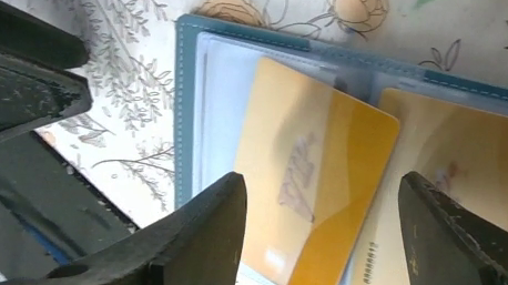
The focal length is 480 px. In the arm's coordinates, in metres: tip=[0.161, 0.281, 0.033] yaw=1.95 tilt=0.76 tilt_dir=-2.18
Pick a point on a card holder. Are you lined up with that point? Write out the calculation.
Card holder: pixel (223, 47)
Where the gripper would land if it went straight down: (342, 168)
Gap right in the picture ≈ -0.048 m
Gap up in the picture ≈ 0.039 m
Picture right, in the arm's axes = (cos(yaw), sin(yaw)) = (cos(1.95), sin(1.95)) = (-0.370, 0.929)
Picture up, in the arm's axes = (-sin(yaw), cos(yaw)) = (-0.929, -0.370)
Move = gap right * picture right + gap up * picture up = -0.048 * (-0.370, 0.929) + 0.039 * (-0.929, -0.370) = (-0.018, -0.059) m
New position = tip + move = (0.161, 0.281) + (-0.018, -0.059) = (0.143, 0.222) m
Distance to move = sqrt((-0.018)^2 + (-0.059)^2) = 0.062 m
Lined up (within 0.02 m)? 0.062 >= 0.02, so no
